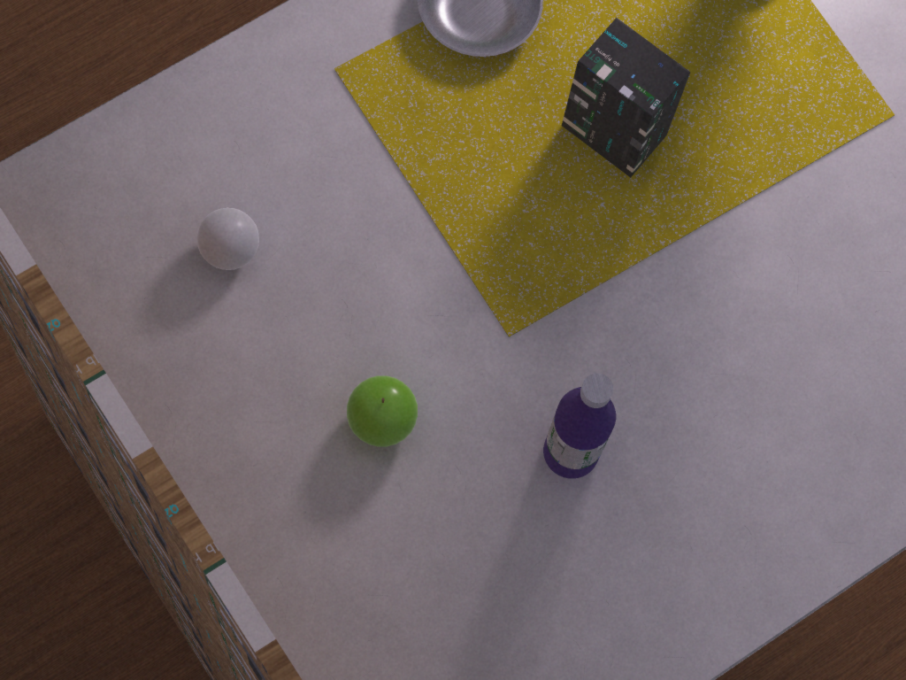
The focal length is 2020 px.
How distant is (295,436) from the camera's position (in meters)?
2.140

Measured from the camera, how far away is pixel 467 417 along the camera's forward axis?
215.7 cm

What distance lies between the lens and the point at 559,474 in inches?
84.12

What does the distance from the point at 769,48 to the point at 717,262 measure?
27.2 cm

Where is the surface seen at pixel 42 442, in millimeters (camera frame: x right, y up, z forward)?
(-617, -153, 3028)

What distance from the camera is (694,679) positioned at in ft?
6.831

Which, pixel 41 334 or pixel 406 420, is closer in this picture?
pixel 41 334

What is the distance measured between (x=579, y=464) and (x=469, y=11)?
21.98 inches

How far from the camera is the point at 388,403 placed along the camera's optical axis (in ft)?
6.843

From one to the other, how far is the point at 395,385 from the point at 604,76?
0.390m

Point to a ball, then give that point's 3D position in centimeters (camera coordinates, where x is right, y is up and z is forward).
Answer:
[227, 238], at (-23.9, 10.7, 213.7)

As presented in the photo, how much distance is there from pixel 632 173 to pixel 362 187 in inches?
11.81

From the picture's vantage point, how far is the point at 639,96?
2103 millimetres

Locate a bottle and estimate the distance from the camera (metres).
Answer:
(580, 428), 1.992 metres

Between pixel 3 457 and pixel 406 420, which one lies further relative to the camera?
pixel 3 457

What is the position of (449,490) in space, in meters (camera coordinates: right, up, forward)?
(-0.003, -0.158, 2.131)

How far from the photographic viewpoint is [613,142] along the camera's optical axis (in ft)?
7.247

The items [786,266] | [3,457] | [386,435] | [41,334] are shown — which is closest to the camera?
[41,334]

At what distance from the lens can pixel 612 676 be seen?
2078mm
